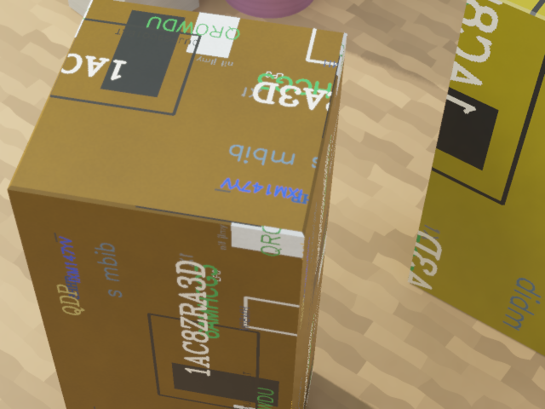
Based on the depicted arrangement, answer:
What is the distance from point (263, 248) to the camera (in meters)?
0.26

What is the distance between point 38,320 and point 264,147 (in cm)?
22.2

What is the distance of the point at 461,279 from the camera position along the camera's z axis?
45.1 centimetres

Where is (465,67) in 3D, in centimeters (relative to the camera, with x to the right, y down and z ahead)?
(6.7, -4.7, 37.0)

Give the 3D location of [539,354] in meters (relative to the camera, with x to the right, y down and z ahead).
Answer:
(0.114, 0.064, 0.455)

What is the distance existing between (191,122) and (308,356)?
13.6 centimetres

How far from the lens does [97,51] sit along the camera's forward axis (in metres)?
0.29

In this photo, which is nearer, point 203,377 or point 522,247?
point 203,377

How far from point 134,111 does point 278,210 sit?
0.05 metres

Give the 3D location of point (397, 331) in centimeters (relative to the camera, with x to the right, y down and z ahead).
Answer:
(5.4, 5.5, 46.1)

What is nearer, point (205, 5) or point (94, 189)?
point (94, 189)

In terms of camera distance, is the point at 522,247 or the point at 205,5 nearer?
the point at 522,247

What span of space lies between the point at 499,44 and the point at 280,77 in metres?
0.10

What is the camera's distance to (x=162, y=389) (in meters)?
0.33

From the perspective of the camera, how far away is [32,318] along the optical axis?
1.511 ft

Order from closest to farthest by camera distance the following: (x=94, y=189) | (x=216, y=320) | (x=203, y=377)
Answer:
(x=94, y=189) < (x=216, y=320) < (x=203, y=377)

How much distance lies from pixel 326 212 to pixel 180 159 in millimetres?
90

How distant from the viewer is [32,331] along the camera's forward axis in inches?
17.97

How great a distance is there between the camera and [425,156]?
524 mm

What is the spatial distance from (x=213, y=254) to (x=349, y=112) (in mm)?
285

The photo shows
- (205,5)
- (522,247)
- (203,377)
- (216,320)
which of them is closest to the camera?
(216,320)

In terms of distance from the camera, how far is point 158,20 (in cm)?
30.1

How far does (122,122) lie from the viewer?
0.28 m
